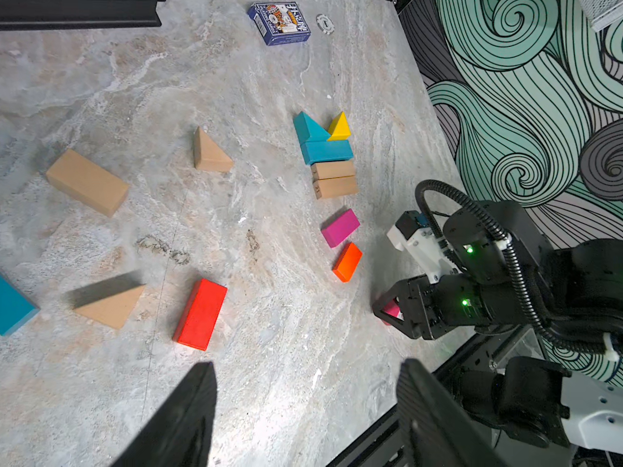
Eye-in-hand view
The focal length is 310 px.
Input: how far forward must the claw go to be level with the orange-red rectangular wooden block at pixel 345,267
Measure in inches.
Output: ~11.0 in
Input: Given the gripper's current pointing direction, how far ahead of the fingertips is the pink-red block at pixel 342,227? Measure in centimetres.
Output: ~31.5 cm
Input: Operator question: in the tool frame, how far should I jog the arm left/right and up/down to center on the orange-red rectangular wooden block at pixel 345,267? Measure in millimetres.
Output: 57 mm right, then 184 mm down
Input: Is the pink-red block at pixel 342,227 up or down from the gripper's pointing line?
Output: down
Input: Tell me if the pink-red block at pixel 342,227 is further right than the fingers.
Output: yes
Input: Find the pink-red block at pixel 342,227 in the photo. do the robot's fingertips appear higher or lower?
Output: lower
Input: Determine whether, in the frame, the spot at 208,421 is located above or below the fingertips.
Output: below
